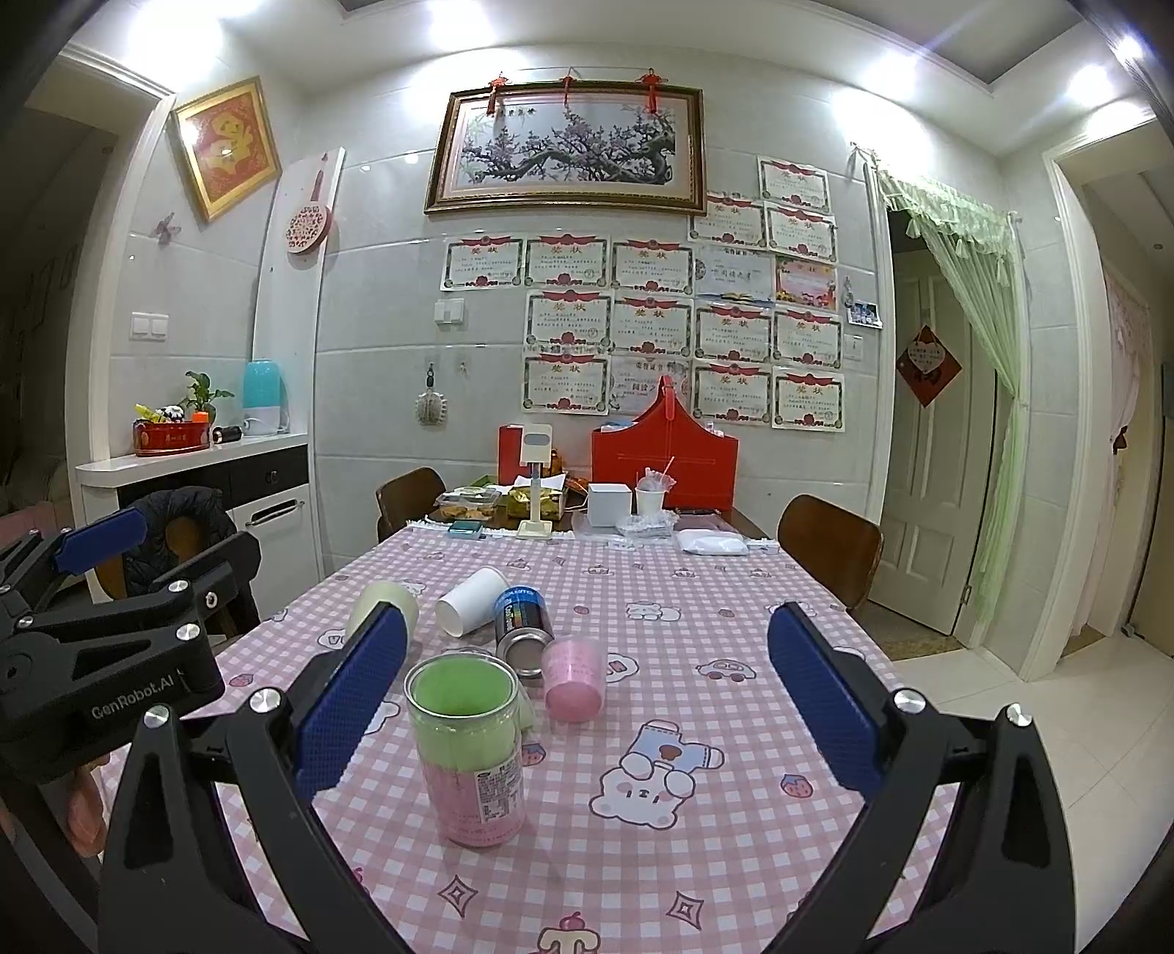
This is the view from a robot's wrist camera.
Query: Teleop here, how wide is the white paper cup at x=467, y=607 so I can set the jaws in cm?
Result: 5.9 centimeters
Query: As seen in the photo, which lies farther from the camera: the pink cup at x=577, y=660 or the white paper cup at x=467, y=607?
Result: The white paper cup
